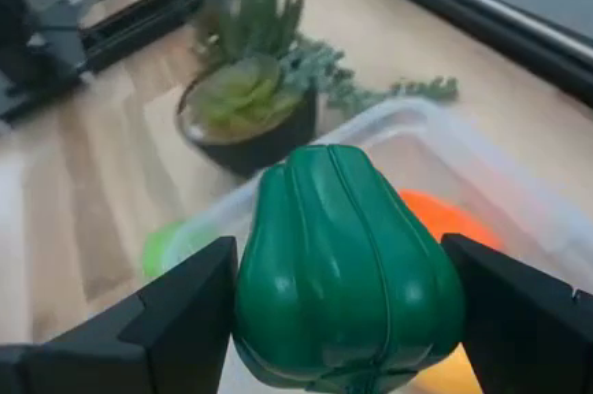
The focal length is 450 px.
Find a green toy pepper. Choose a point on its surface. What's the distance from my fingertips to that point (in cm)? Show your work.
Where the fingertips would meet: at (340, 250), depth ≈ 10.9 cm
Green toy pepper: at (348, 296), depth ≈ 7.8 cm
Ahead = object depth - fingertip depth = 7.8 - 10.9 = -3.1 cm
Right of the fingertips ≈ -0.2 cm
Down from the fingertips ≈ 0.3 cm
Total distance = √(ahead² + right² + down²) = √((-3.1)² + (-0.2)² + 0.3²) = 3.1 cm
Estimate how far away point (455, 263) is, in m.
0.097
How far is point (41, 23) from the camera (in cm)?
54.4
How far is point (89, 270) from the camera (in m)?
0.328
